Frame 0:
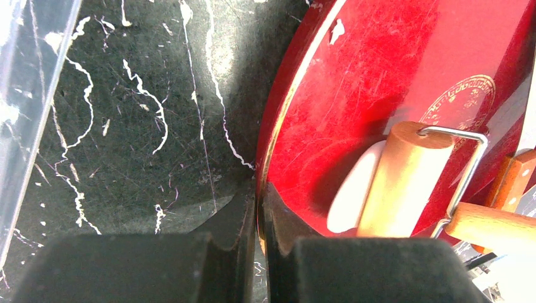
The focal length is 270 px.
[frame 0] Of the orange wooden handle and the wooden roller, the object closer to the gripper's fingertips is the wooden roller.
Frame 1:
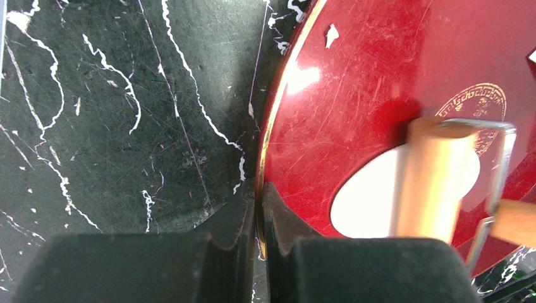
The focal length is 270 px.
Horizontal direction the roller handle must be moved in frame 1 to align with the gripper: left.
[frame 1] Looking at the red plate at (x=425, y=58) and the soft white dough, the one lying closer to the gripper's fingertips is the soft white dough.
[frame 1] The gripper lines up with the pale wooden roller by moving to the right.
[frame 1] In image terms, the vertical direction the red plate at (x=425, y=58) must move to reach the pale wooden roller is down.
